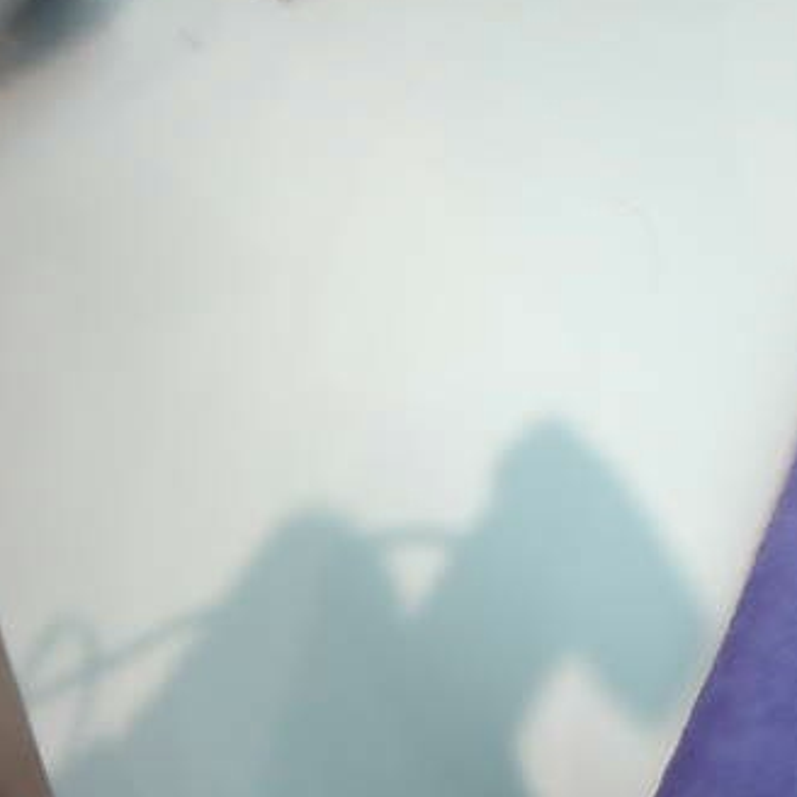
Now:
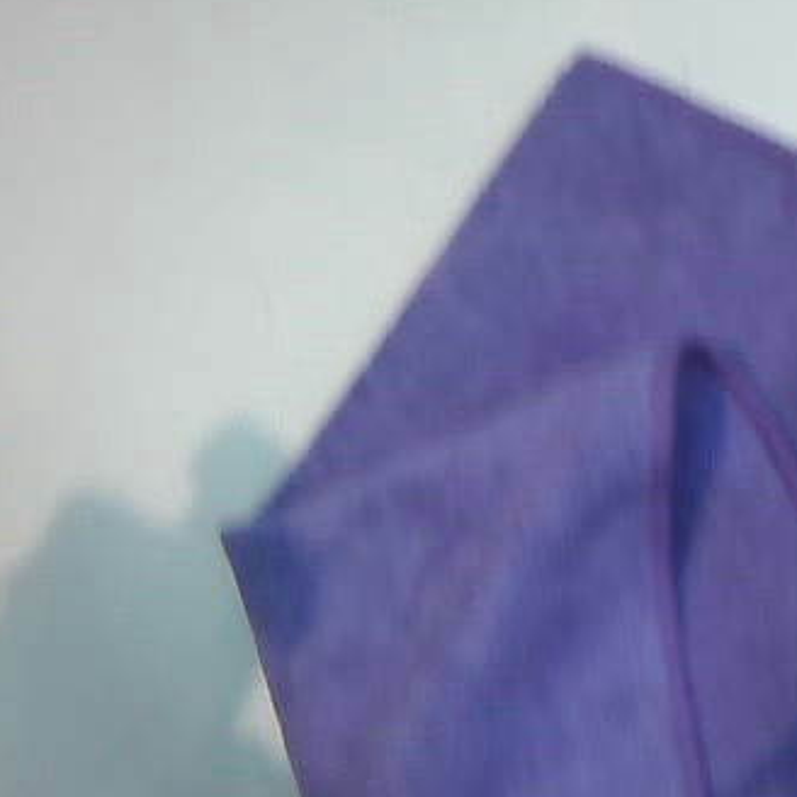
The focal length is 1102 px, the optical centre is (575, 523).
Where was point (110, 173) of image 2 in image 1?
[479, 64]
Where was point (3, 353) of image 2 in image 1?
[332, 253]
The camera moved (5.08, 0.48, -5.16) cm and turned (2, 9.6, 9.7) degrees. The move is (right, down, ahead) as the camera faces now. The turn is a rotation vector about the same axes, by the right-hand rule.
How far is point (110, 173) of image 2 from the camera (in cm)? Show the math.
Same point in image 1: (479, 64)
Lens distortion: small
With the camera's turn undone = (479, 64) rotated by (-2, -9.6, -9.7) degrees = (216, 132)
Shift in x = 216 - 110 = 106 px
Pixels from centre = 216 - 575 = -359 px
Depth = (focal length * move right - pixels from centre * move ahead) / shift = (1102 * 5.08 - (-359) * (-5.16)) / 106 = (5598.16 - 1852.44) / 106 = 3745.72 / 106 = 35.3 cm
